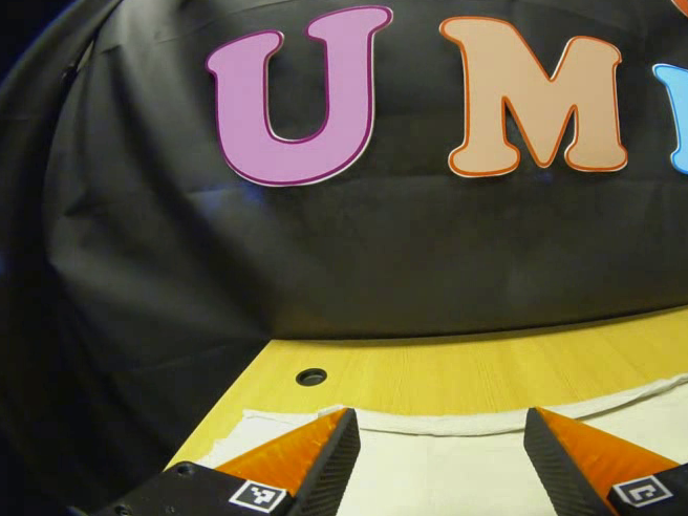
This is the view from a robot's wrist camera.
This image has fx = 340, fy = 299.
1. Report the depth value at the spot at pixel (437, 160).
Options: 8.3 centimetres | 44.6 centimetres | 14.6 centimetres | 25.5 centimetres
44.6 centimetres
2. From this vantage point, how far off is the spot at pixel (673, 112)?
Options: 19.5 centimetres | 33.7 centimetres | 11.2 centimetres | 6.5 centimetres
33.7 centimetres
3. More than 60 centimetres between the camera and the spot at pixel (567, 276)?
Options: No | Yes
No
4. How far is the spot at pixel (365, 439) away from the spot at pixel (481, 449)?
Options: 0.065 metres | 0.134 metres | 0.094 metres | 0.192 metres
0.134 metres
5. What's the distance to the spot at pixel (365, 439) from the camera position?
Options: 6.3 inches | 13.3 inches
13.3 inches
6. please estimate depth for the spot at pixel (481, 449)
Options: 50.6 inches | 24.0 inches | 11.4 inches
11.4 inches
